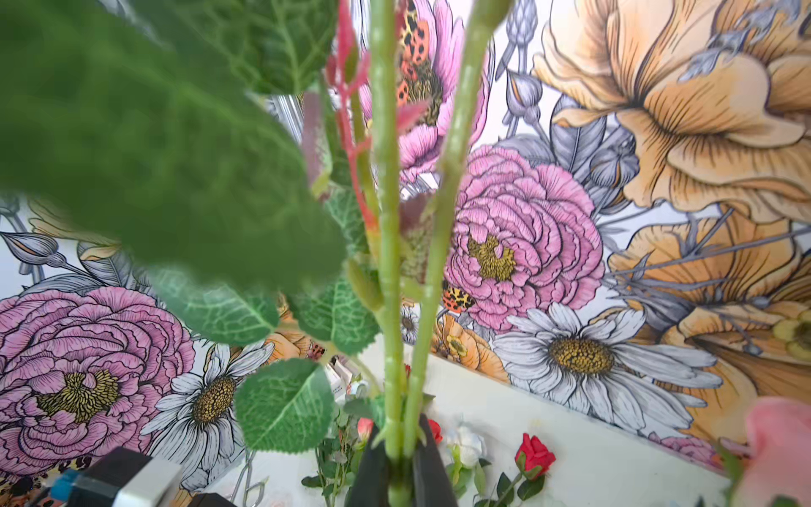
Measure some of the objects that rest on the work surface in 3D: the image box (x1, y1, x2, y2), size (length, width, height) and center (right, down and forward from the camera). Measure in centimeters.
1. red rose: [515, 433, 556, 481], [5.2, 3.7, 4.8], [21.9, 32.9, 47.6] cm
2. white rose: [447, 425, 484, 468], [8.8, 4.3, 5.2], [10.4, 33.7, 52.0] cm

